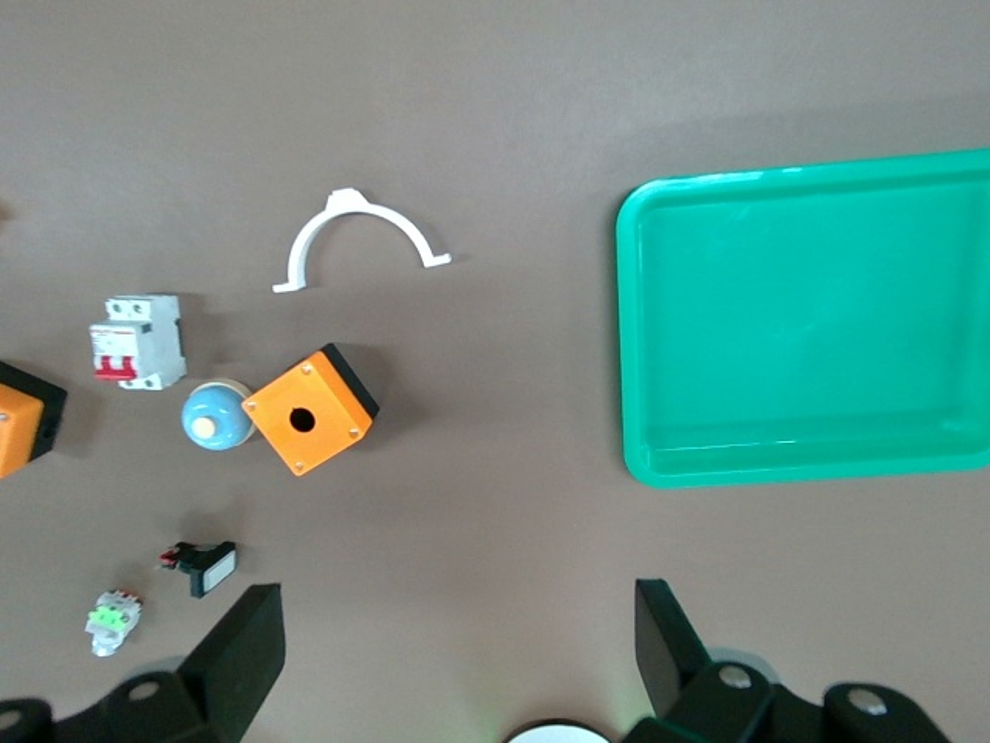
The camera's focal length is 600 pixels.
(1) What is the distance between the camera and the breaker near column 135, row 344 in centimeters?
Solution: 47.2 cm
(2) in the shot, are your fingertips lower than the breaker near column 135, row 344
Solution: yes
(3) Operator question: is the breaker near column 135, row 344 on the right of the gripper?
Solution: no
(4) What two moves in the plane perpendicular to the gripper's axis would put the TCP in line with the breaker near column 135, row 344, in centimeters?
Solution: 27.5 cm to the left / 4.7 cm up
